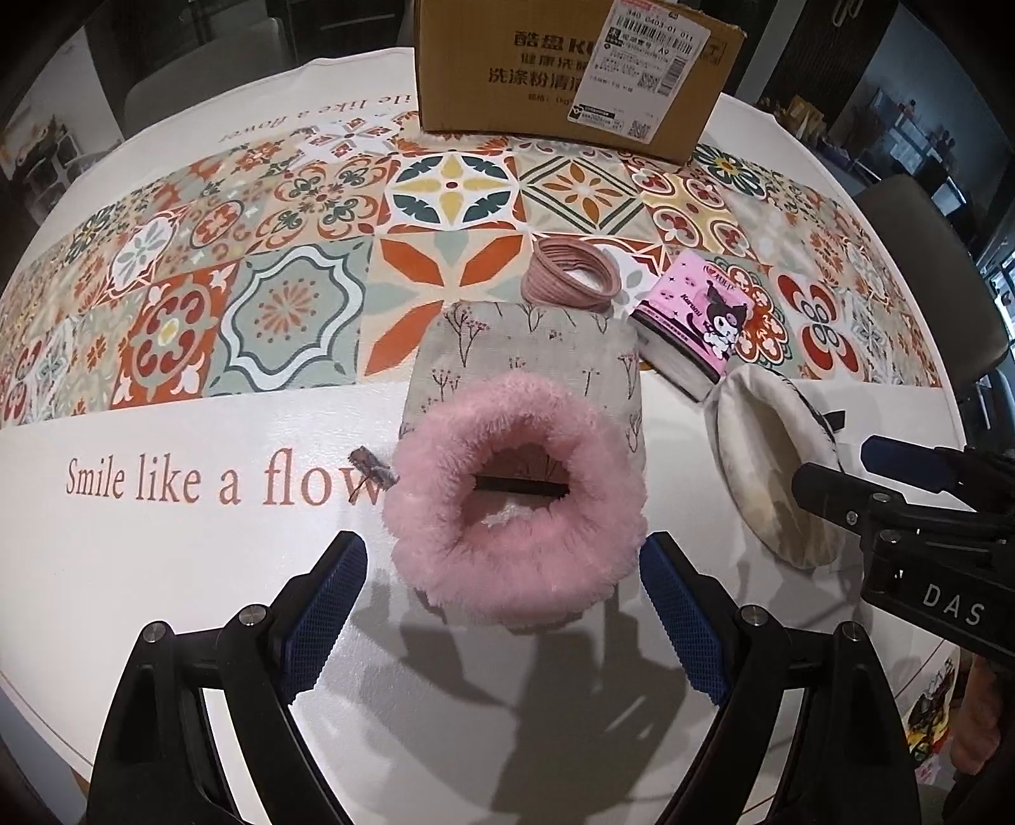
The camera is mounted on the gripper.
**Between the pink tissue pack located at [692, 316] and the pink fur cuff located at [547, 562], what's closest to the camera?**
pink fur cuff

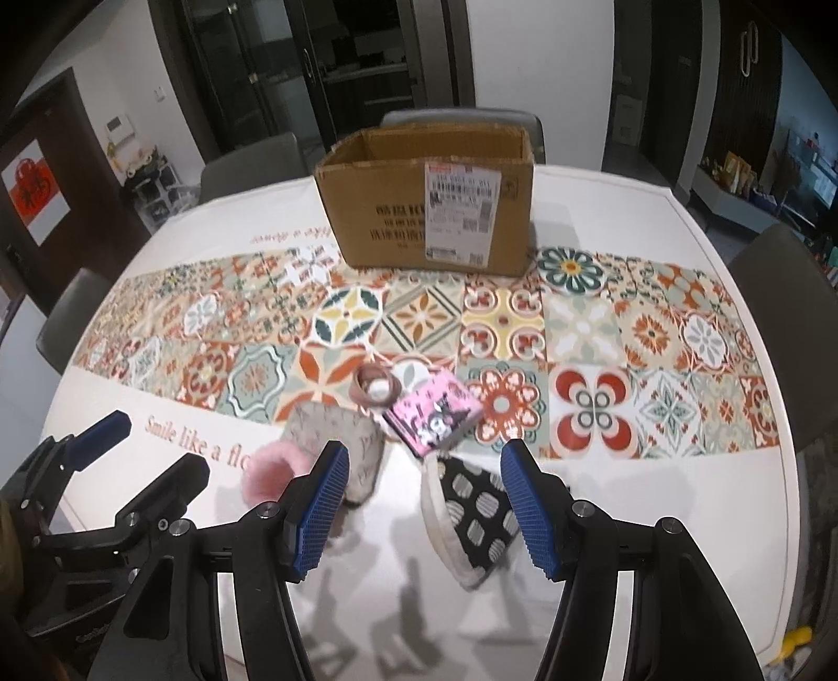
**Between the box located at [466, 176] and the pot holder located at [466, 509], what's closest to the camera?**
pot holder

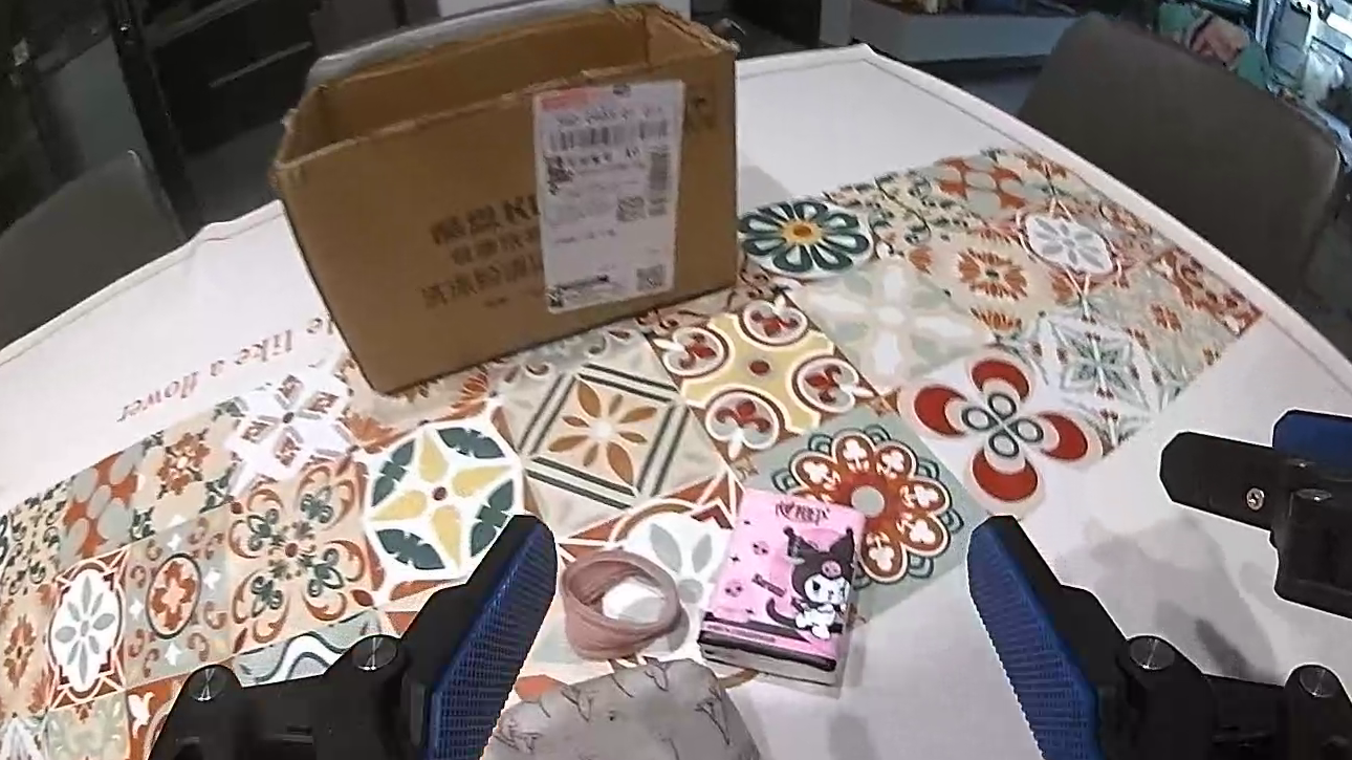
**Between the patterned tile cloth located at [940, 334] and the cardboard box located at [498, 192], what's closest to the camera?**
cardboard box

